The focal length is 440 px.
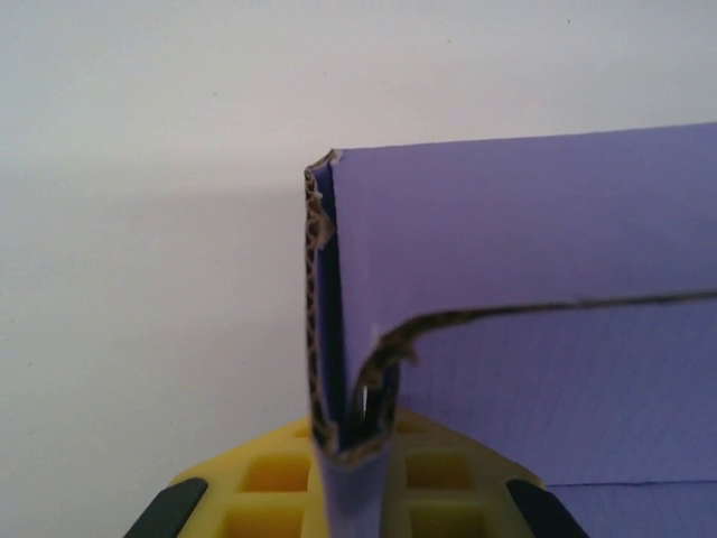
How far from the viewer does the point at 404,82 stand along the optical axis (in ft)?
1.015

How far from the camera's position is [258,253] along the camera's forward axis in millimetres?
218

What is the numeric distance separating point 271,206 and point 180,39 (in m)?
0.159

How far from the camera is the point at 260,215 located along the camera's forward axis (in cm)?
23.1

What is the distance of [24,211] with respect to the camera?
0.212 metres

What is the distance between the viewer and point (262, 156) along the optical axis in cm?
25.3

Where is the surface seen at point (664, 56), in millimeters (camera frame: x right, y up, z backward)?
(274, 187, -384)

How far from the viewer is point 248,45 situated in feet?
1.007

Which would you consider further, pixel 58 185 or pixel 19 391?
pixel 58 185

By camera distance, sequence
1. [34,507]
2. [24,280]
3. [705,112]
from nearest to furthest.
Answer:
[34,507], [24,280], [705,112]

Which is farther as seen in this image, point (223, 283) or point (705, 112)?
point (705, 112)

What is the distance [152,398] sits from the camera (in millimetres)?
176

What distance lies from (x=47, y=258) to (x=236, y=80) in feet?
0.522

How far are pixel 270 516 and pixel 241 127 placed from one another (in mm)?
243

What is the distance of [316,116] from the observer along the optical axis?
0.911 feet

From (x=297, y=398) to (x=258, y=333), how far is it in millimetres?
34

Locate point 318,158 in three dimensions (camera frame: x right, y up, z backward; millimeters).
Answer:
(-21, 65, -258)

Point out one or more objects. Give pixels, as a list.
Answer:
- paper box (504,280)
